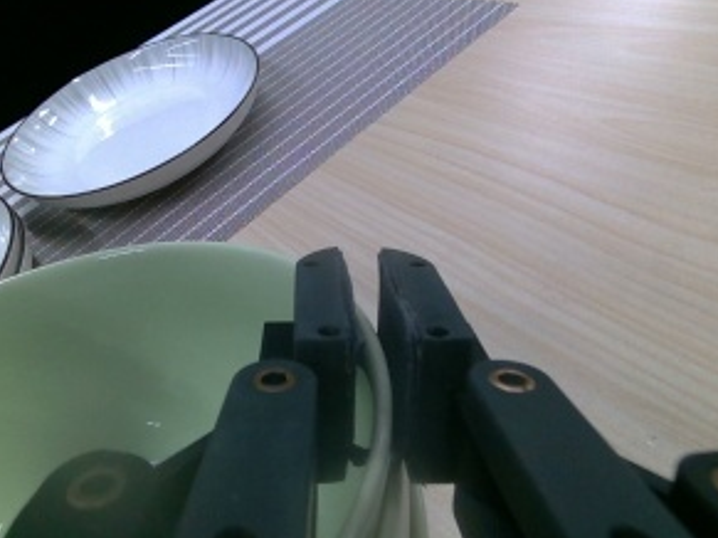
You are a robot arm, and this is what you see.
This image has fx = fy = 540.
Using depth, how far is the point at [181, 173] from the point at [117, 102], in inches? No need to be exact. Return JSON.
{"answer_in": 6}

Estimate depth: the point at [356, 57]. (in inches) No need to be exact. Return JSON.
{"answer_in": 15}

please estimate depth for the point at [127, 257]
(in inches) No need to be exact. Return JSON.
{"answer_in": 6}

